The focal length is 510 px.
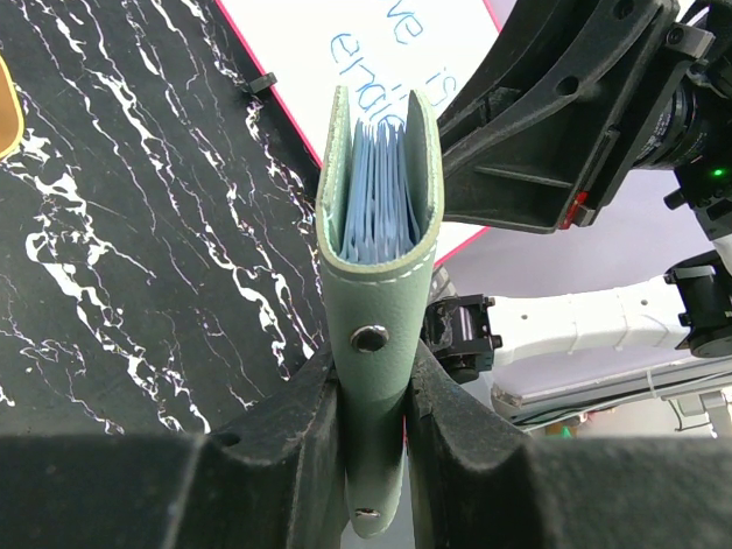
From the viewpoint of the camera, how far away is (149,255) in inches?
15.80

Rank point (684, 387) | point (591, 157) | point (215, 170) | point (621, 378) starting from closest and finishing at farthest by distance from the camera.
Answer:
point (591, 157) → point (215, 170) → point (684, 387) → point (621, 378)

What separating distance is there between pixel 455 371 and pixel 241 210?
0.271 meters

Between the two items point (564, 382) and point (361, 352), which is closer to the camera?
point (361, 352)

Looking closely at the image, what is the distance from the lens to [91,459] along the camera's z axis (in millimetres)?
32

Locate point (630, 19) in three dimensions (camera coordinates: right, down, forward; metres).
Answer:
(0.097, -0.094, 0.181)

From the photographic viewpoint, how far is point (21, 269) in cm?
32.2

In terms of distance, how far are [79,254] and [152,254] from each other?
2.25 inches

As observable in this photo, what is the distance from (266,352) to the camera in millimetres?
467

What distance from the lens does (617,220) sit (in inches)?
28.05

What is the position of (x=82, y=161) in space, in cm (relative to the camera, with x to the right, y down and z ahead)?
(-21.2, -8.5, 38.2)

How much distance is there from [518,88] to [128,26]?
41.1 centimetres

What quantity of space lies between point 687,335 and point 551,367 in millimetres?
350

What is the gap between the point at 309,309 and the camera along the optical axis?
0.541m

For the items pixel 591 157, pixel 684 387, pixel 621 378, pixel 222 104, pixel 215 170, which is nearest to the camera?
pixel 591 157

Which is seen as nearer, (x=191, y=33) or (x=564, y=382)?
(x=191, y=33)

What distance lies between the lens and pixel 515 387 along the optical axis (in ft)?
2.847

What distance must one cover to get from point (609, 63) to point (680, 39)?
3.1 centimetres

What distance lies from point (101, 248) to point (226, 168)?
17.3 cm

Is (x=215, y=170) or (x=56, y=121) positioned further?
(x=215, y=170)

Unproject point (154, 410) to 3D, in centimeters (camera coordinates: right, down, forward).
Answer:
(-15.0, 9.7, 36.0)

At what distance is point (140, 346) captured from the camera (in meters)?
0.368

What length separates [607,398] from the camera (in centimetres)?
77.4
